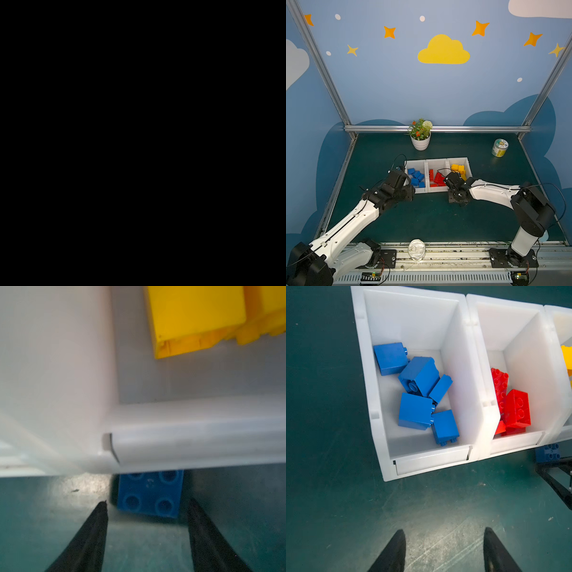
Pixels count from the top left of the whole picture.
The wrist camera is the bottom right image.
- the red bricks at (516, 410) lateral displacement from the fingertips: right 4 in
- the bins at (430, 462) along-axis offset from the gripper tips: 4 in
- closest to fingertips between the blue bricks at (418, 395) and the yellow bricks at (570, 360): the blue bricks
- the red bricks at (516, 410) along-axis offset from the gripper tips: 6 in
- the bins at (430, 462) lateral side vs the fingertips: left
